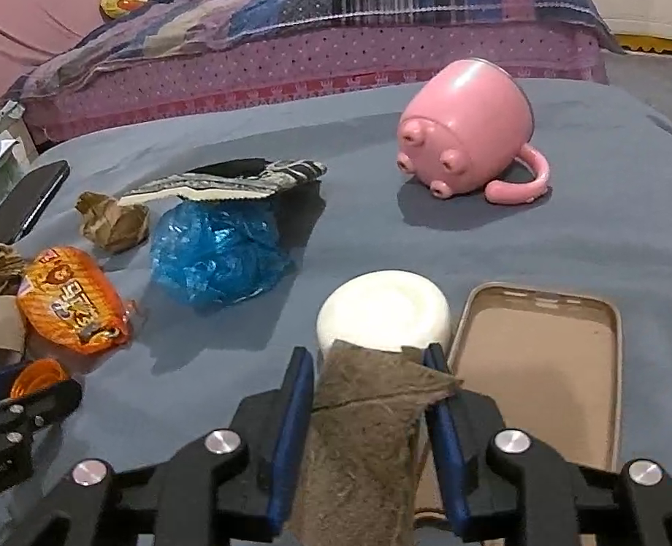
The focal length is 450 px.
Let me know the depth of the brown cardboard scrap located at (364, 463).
104 millimeters.
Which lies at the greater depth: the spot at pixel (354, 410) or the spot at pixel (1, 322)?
The spot at pixel (1, 322).
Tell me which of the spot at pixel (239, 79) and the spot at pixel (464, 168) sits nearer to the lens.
The spot at pixel (464, 168).
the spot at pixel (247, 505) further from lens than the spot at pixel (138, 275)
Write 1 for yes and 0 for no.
0
